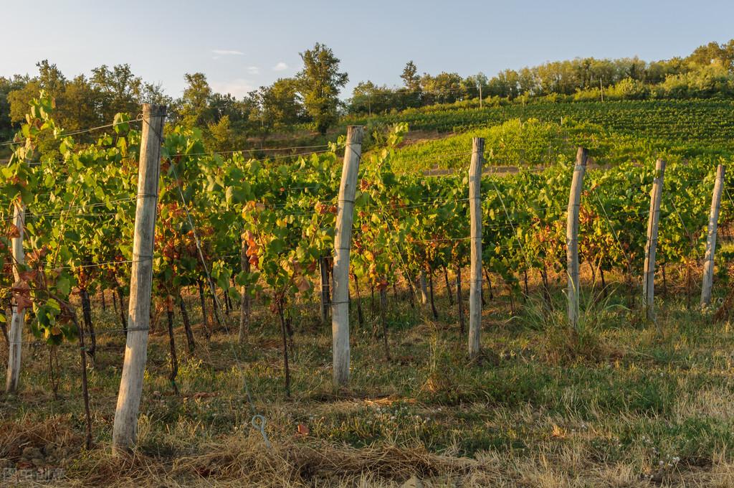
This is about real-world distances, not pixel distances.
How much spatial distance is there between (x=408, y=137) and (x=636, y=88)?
2198cm

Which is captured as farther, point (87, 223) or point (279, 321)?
point (279, 321)

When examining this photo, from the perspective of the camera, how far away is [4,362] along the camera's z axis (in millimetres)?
6738

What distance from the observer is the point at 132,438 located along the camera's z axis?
3.77 m

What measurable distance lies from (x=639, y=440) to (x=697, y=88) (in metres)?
55.5

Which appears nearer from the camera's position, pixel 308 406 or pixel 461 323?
pixel 308 406

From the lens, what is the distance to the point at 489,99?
184 feet

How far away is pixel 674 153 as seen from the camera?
30.2 meters

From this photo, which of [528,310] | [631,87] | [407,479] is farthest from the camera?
[631,87]

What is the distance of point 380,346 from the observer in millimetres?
7867

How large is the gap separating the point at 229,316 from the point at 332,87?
4675cm

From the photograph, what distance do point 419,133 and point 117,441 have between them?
43337 millimetres

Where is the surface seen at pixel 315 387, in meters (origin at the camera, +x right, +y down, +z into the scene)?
(-0.49, 1.36, 5.49)

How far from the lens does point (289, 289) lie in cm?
591

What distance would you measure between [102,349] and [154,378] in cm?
220

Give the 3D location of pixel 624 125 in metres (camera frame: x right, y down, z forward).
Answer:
(17.14, -7.89, 38.56)

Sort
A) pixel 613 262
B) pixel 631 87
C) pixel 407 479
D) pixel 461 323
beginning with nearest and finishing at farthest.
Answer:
pixel 407 479 < pixel 461 323 < pixel 613 262 < pixel 631 87

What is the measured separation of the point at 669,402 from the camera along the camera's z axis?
453 cm

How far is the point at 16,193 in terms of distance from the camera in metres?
4.13

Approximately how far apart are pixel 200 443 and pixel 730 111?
48264 mm

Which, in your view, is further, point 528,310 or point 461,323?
point 461,323

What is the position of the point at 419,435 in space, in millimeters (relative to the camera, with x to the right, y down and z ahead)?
(368, 1334, 4051)

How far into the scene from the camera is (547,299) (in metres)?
10.4
